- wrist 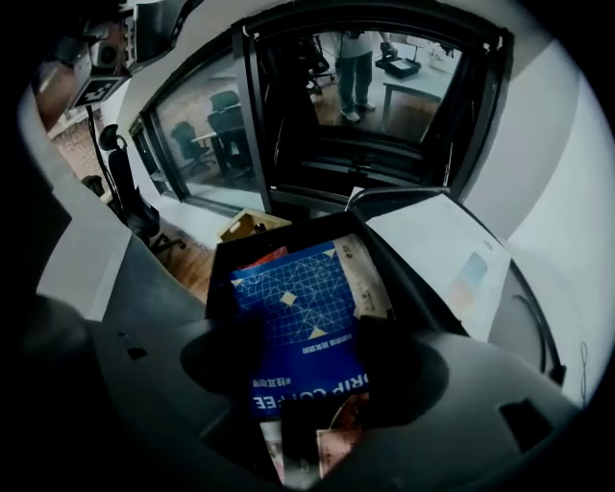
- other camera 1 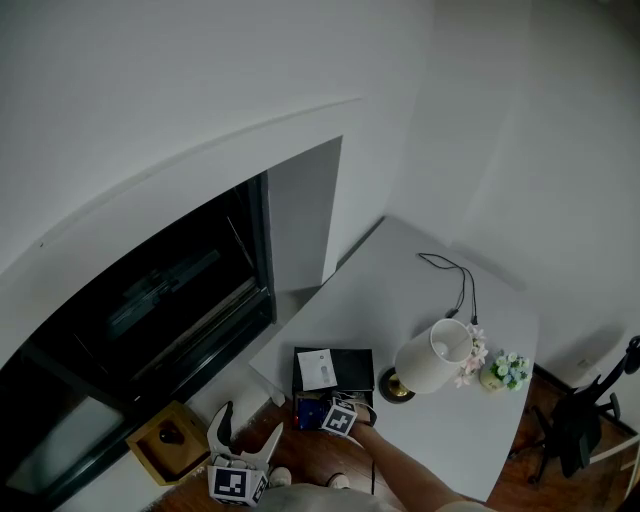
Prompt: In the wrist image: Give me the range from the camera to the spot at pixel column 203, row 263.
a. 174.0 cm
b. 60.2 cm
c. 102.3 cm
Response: c.

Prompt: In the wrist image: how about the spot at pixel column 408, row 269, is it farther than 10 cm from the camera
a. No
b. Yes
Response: a.

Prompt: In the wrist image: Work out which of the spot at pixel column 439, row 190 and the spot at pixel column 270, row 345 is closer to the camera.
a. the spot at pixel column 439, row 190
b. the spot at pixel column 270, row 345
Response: b.

